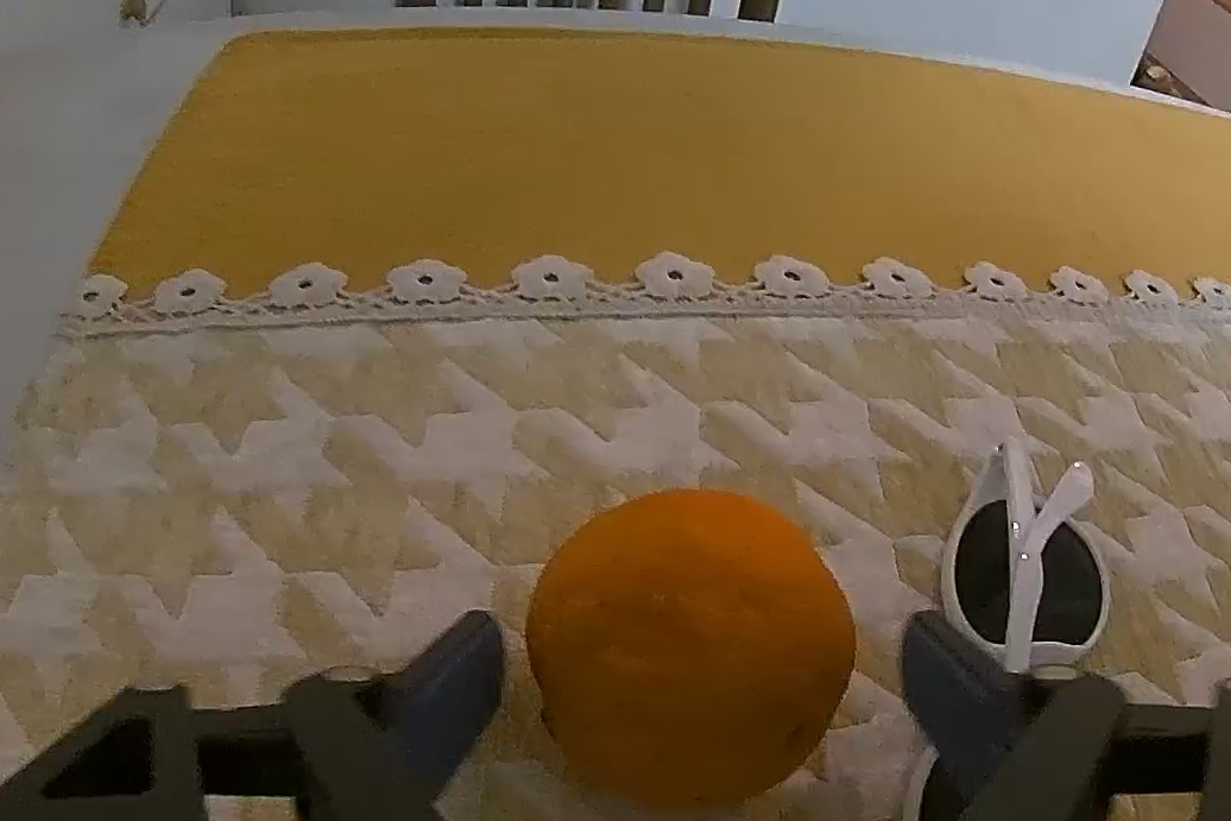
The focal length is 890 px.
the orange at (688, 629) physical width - 48 mm
